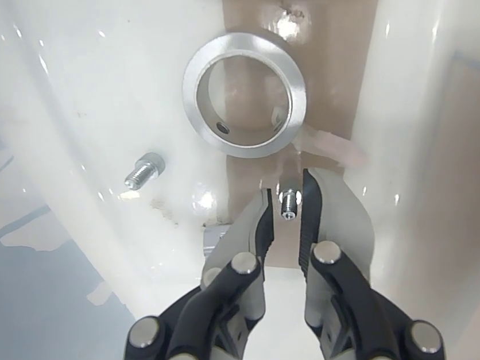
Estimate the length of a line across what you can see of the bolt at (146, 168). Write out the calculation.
Physical size ≈ 2.3 cm
Edges: (127, 188), (160, 155)
Apparent size = √((160 − 127)² + (188 − 155)²) = 47 px
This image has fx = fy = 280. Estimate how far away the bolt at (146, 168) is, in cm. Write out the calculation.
Distance = focal length × physical size ÷ apparent size = 280 × 2.3 ÷ 47 = 13.7 cm
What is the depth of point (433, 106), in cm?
12.0
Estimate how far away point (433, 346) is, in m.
0.067
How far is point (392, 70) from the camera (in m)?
0.113
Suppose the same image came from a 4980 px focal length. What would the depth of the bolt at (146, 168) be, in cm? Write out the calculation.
Distance = focal length × physical size ÷ apparent size = 4980 × 2.3 ÷ 47 = 243.7 cm
